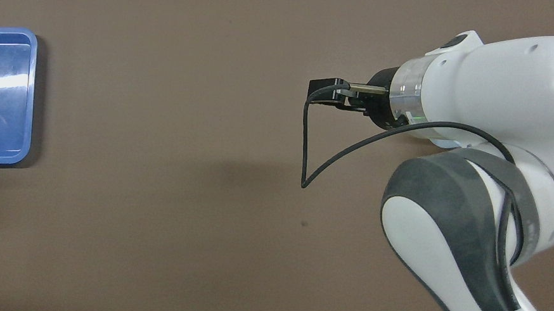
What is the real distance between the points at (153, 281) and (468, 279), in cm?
64.4
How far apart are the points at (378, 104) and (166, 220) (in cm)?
51.8
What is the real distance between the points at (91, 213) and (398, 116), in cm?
63.0
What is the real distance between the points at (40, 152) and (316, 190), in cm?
54.9
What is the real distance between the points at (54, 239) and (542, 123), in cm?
80.5
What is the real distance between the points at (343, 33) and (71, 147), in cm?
59.8
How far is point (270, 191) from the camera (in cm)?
85.7
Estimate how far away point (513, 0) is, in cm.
92.7
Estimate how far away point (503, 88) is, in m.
0.33
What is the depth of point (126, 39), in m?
0.90
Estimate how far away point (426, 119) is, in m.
0.42
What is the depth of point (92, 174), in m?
0.85
